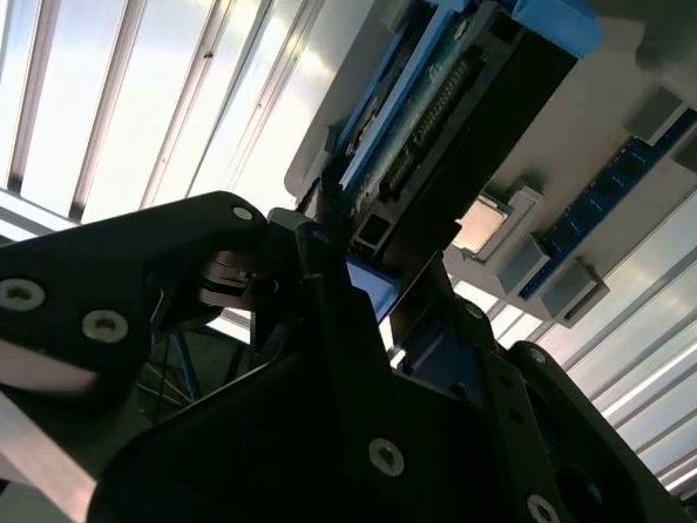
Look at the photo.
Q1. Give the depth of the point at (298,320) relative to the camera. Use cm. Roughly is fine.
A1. Approximately 10 centimeters.

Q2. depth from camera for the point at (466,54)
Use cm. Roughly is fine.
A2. I'd say 10 centimeters.

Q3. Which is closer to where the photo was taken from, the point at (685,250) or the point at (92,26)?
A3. The point at (92,26) is the nearer one.

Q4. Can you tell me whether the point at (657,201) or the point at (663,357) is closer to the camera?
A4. The point at (657,201), it seems.

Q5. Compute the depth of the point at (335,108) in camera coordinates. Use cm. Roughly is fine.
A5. Estimated at 25 centimeters.

